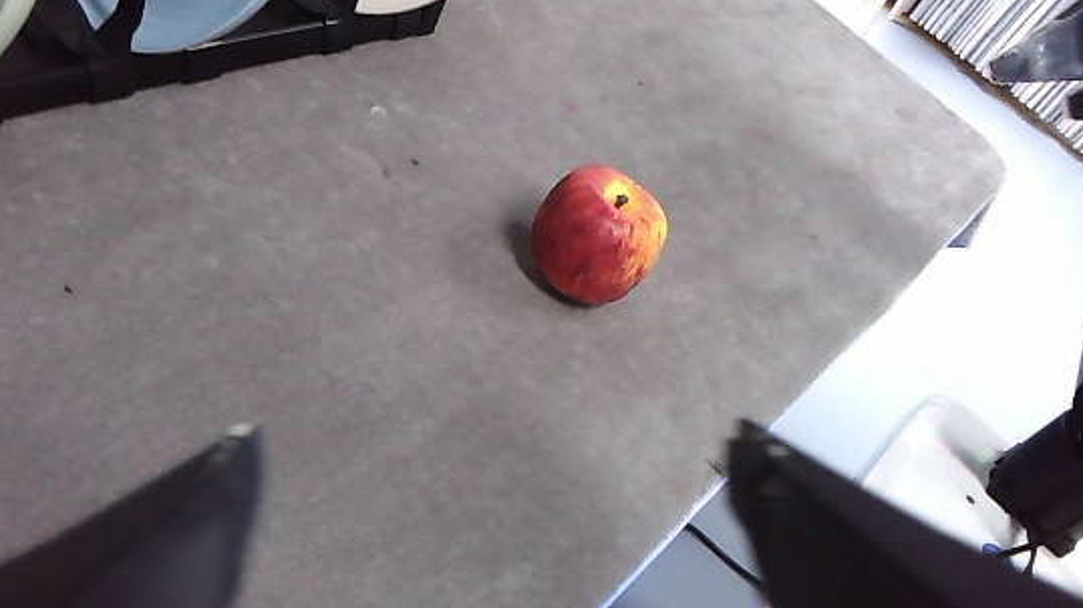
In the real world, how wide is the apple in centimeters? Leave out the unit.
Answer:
6.9
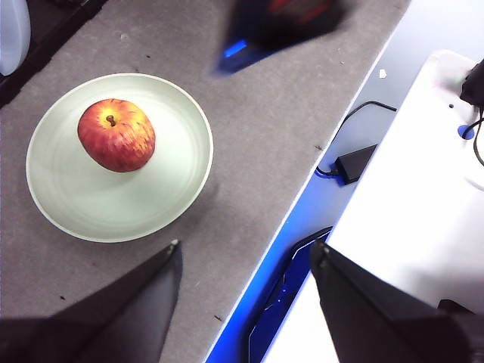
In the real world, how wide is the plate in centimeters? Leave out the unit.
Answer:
20.0
